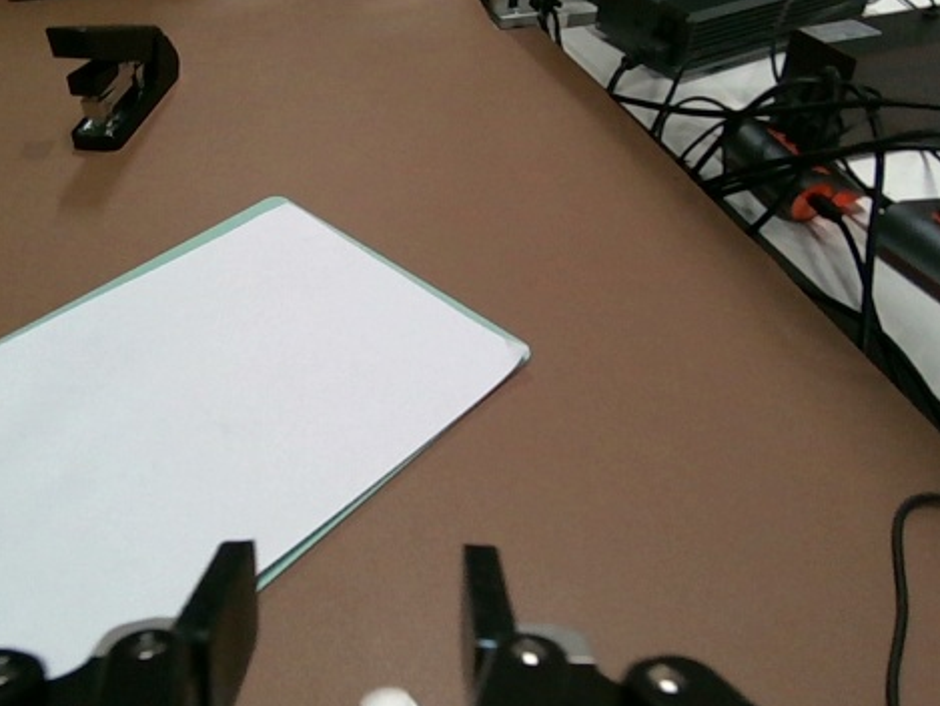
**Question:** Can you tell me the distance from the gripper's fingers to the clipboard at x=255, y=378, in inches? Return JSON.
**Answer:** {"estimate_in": 10.0}

